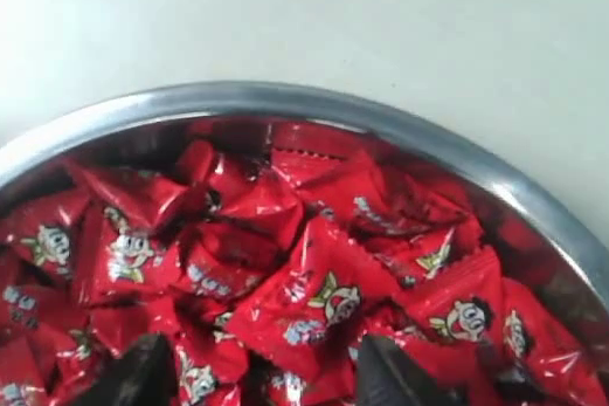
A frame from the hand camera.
Prompt: Suppose you trimmed away the right half of the picture. Would most of the steel bowl @ (555,255) remain?
A: yes
B: no
Response: B

Prompt: Using clock directions with 12 straight ahead, is the red candy @ (39,229) nearer 9 o'clock or 3 o'clock for someone behind the camera facing the same way?
A: 3 o'clock
B: 9 o'clock
Response: B

